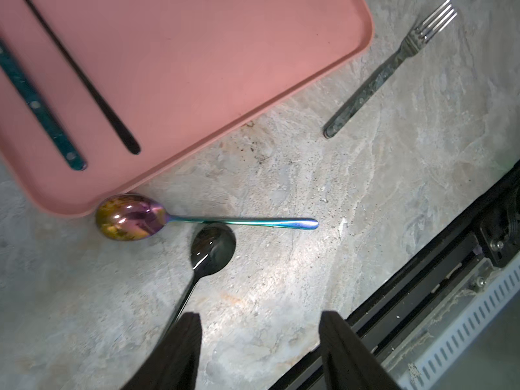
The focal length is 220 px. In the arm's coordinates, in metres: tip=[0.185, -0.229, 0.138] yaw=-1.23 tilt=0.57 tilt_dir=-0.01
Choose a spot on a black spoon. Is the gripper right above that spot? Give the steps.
Black spoon: at (213, 248)
Spot straight below the gripper: (233, 258)
Offset right in the image ≈ -0.020 m
Offset up in the image ≈ 0.013 m
Image right, in the arm's axes = (cos(yaw), sin(yaw)) = (cos(-1.23), sin(-1.23)) = (0.334, -0.942)
Image up, in the arm's axes = (-sin(yaw), cos(yaw)) = (0.942, 0.334)
Move = offset right × image right + offset up × image up = -0.020 × (0.334, -0.942) + 0.013 × (0.942, 0.334) = (0.006, 0.023) m
Target = tip + move = (0.185, -0.229) + (0.006, 0.023) = (0.191, -0.206) m
Length of the move = √(0.006² + 0.023²) = 0.024 m
Lined up (within 0.02 m)? 0.024 ≥ 0.02, so no
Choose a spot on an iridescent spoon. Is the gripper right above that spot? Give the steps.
Iridescent spoon: at (131, 217)
Spot straight below the gripper: (233, 258)
Offset right in the image ≈ -0.089 m
Offset up in the image ≈ 0.040 m
Image right, in the arm's axes = (cos(yaw), sin(yaw)) = (cos(-1.23), sin(-1.23)) = (0.334, -0.942)
Image up, in the arm's axes = (-sin(yaw), cos(yaw)) = (0.942, 0.334)
Move = offset right × image right + offset up × image up = -0.089 × (0.334, -0.942) + 0.040 × (0.942, 0.334) = (0.008, 0.097) m
Target = tip + move = (0.185, -0.229) + (0.008, 0.097) = (0.193, -0.132) m
Length of the move = √(0.008² + 0.097²) = 0.097 m
Lined up (within 0.02 m)? 0.097 ≥ 0.02, so no
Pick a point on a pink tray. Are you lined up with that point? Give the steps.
Pink tray: at (189, 65)
Spot straight below the gripper: (233, 258)
Offset right in the image ≈ -0.045 m
Offset up in the image ≈ 0.181 m
Image right, in the arm's axes = (cos(yaw), sin(yaw)) = (cos(-1.23), sin(-1.23)) = (0.334, -0.942)
Image up, in the arm's axes = (-sin(yaw), cos(yaw)) = (0.942, 0.334)
Move = offset right × image right + offset up × image up = -0.045 × (0.334, -0.942) + 0.181 × (0.942, 0.334) = (0.155, 0.103) m
Target = tip + move = (0.185, -0.229) + (0.155, 0.103) = (0.340, -0.126) m
Length of the move = √(0.155² + 0.103²) = 0.186 m
Lined up (within 0.02 m)? 0.186 ≥ 0.02, so no
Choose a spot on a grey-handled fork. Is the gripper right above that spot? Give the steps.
Grey-handled fork: at (423, 31)
Spot straight below the gripper: (233, 258)
Offset right in the image ≈ 0.245 m
Offset up in the image ≈ 0.264 m
Image right, in the arm's axes = (cos(yaw), sin(yaw)) = (cos(-1.23), sin(-1.23)) = (0.334, -0.942)
Image up, in the arm's axes = (-sin(yaw), cos(yaw)) = (0.942, 0.334)
Move = offset right × image right + offset up × image up = 0.245 × (0.334, -0.942) + 0.264 × (0.942, 0.334) = (0.331, -0.143) m
Target = tip + move = (0.185, -0.229) + (0.331, -0.143) = (0.516, -0.372) m
Length of the move = √(0.331² + (-0.143)²) = 0.361 m
Lined up (within 0.02 m)? 0.361 ≥ 0.02, so no
